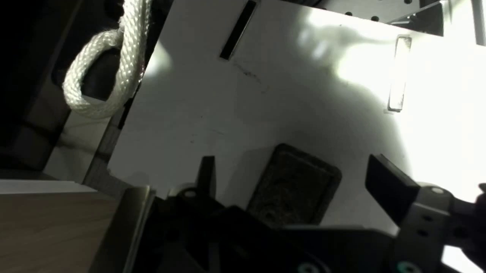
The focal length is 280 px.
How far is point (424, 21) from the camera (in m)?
0.235
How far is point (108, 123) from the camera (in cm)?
117.9
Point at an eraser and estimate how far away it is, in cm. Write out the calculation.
Pixel: (292, 185)
Endpoints: (261, 175), (326, 208)
Apparent size = sqrt((326 - 261)^2 + (208 - 175)^2) = 73 px
Real size ≈ 5.0 cm
Depth = focal length * real size / apparent size = 280 * 5.0 / 73 = 19.2 cm
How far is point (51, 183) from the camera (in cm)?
101.7
